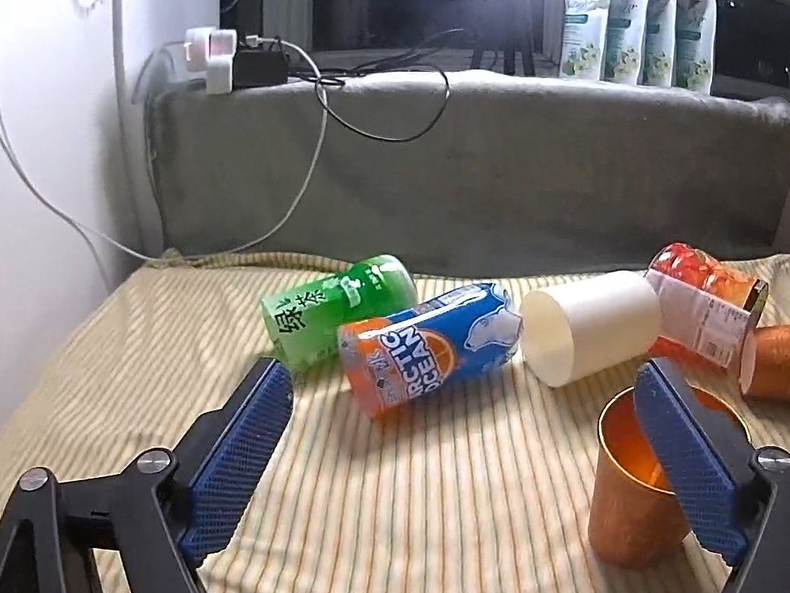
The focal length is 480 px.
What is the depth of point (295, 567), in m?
0.189
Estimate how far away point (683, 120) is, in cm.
50.5
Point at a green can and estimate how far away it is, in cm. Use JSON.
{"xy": [303, 319], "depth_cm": 32.6}
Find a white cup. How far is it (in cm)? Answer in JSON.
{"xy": [586, 326], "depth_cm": 31.0}
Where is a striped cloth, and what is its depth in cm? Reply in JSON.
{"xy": [453, 511], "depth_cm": 23.3}
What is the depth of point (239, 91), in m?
0.470
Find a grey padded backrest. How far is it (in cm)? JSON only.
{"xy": [534, 173], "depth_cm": 52.0}
